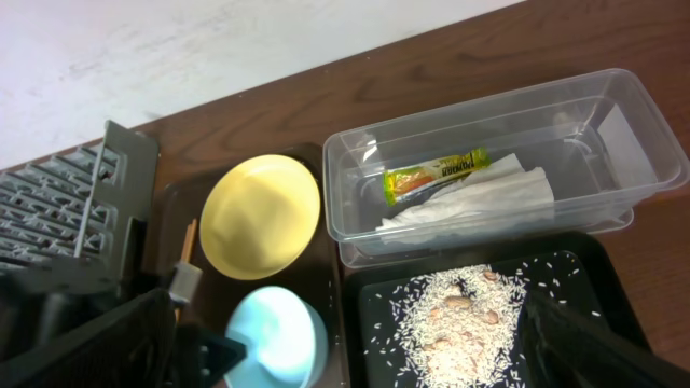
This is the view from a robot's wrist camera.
Check whether the sachet wrapper near (438,171) sits less than 27 cm away from the jaw tips.
Answer:
Nope
how far forward must the claw go to be level with the napkin near (473,199)
Use cm.
Answer:
29.7 cm
Where does the napkin near (473,199) sit, left or right, with respect to the gripper?
Answer:
Right
